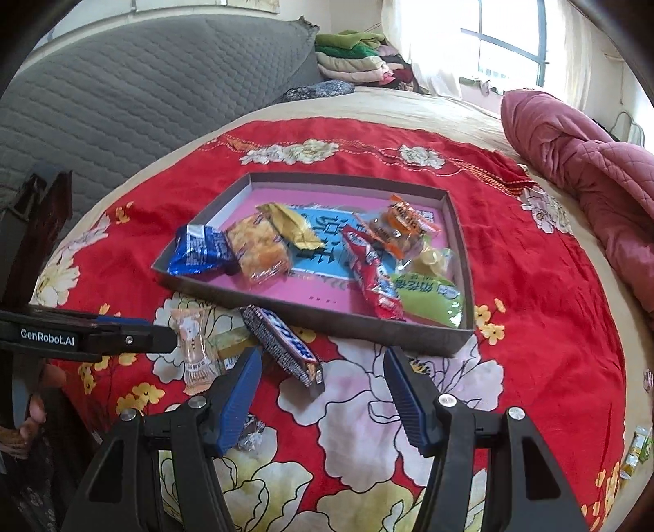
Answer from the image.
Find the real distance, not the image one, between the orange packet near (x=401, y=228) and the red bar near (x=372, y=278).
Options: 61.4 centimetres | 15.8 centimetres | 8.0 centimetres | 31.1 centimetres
8.0 centimetres
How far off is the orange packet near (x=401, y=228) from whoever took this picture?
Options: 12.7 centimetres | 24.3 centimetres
24.3 centimetres
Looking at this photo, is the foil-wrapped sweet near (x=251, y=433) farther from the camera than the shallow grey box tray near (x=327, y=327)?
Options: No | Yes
No
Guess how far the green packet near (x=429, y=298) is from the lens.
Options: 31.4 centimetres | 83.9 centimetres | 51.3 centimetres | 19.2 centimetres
19.2 centimetres
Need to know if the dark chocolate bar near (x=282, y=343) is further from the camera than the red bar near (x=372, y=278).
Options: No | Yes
No
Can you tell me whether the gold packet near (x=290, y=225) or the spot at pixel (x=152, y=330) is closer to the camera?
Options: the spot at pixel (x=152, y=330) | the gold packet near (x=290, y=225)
the spot at pixel (x=152, y=330)
